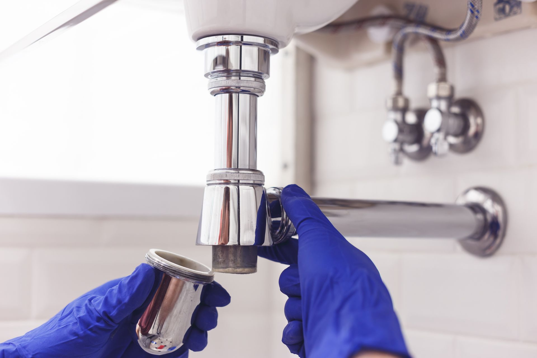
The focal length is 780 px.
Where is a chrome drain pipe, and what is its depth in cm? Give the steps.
Position in the image: (236, 152)
Edge pixels: (233, 271), (238, 35)
Size in pixels = √((238 − 233)² + (271 − 35)²) = 236 px
True size ≈ 18.5 cm
Distance = focal length × true size ÷ size in pixels = 780 × 18.5 ÷ 236 = 61.1 cm
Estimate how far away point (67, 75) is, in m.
0.888
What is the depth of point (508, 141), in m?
0.778
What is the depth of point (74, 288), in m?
0.869
